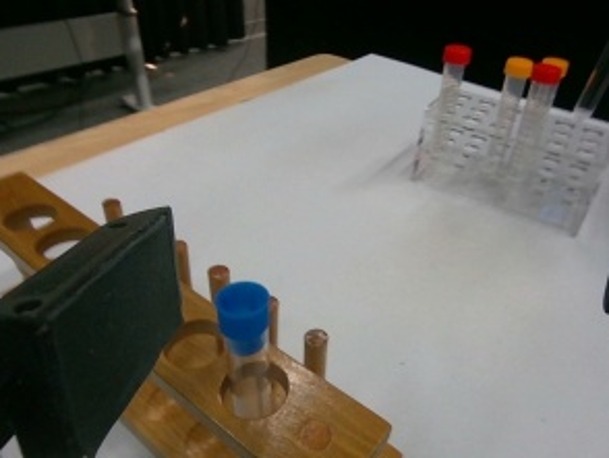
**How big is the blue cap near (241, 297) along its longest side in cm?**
2 centimetres

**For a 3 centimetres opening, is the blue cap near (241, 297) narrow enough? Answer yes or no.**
yes

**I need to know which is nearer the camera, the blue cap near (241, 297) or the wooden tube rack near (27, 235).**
the blue cap

